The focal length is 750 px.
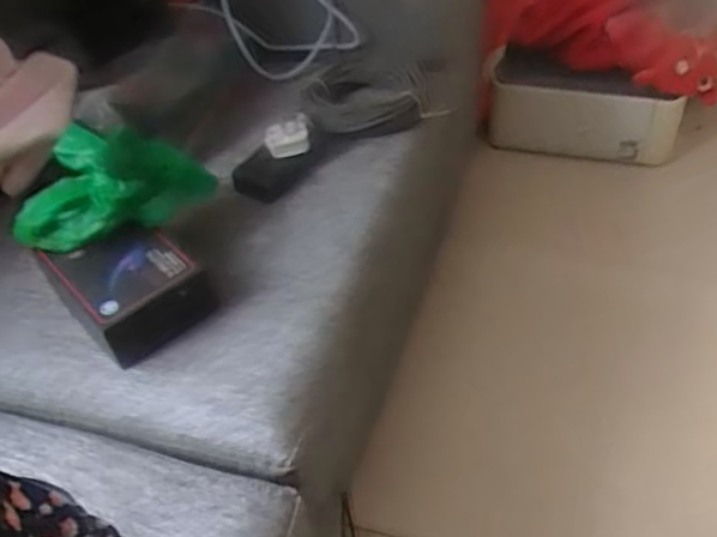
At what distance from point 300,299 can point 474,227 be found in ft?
2.26

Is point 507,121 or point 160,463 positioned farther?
point 507,121

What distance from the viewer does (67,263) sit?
2.494 feet

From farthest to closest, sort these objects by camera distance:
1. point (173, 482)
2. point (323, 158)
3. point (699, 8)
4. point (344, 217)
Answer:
point (699, 8)
point (323, 158)
point (344, 217)
point (173, 482)

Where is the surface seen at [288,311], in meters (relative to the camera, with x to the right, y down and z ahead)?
(-0.070, 0.043, 0.746)

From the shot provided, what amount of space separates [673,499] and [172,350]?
0.73m

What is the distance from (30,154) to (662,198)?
1.17 meters

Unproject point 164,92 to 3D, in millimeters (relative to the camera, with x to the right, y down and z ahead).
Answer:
(-247, -224, 967)

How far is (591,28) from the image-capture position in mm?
1383

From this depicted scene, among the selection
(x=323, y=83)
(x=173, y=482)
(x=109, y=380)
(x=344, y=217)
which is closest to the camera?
(x=173, y=482)

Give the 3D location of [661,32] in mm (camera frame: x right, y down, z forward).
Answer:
(533, -414, 1319)

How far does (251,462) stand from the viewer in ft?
2.16

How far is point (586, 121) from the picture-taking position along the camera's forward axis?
1.46m

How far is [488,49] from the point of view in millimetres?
1389

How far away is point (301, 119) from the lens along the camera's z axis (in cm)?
90.4

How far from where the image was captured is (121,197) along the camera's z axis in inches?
29.11

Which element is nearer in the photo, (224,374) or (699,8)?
(224,374)

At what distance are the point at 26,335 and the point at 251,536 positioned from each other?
0.34 m

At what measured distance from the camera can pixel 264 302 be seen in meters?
0.76

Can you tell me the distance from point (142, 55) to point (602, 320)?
84.5 cm

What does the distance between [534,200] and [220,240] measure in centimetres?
84.2

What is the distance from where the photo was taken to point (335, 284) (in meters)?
0.77

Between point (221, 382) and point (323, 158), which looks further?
point (323, 158)
